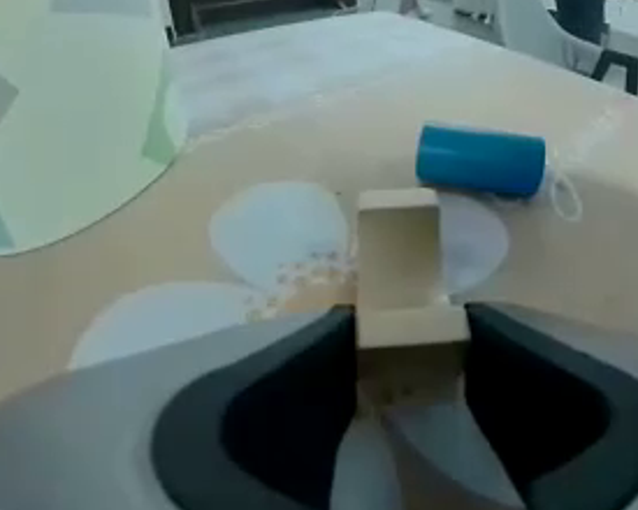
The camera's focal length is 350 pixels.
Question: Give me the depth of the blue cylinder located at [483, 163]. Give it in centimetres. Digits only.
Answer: 14.5

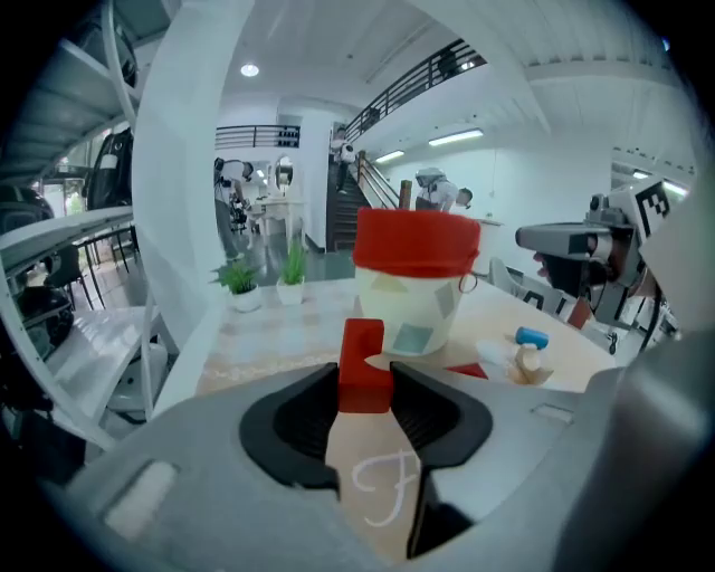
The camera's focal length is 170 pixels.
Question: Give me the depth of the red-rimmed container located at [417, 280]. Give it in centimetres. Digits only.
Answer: 18.4

